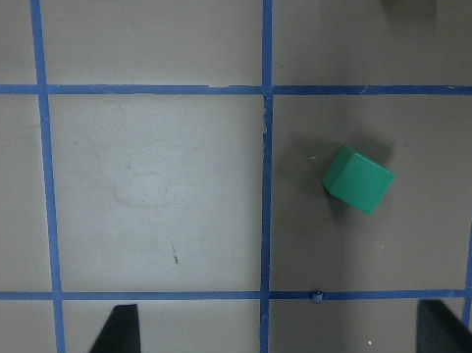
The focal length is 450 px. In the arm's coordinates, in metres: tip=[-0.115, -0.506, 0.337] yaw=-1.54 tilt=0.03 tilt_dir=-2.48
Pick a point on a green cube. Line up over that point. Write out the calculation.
Green cube: pixel (355, 178)
Where the gripper would land: (246, 157)
Error right in the image ~ 0.107 m
Error up in the image ~ -0.016 m
Image right, in the arm's axes = (cos(yaw), sin(yaw)) = (cos(-1.54), sin(-1.54)) = (0.031, -1.000)
Image up, in the arm's axes = (-sin(yaw), cos(yaw)) = (1.000, 0.031)
Move = error right * image right + error up * image up = 0.107 * (0.031, -1.000) + (-0.016) * (1.000, 0.031) = (-0.013, -0.107) m
Goal = tip + move = (-0.115, -0.506) + (-0.013, -0.107) = (-0.128, -0.613) m
Distance to move = sqrt((-0.013)**2 + (-0.107)**2) = 0.108 m
Lined up to begin with (within 0.02 m)? 0.108 >= 0.02, so no
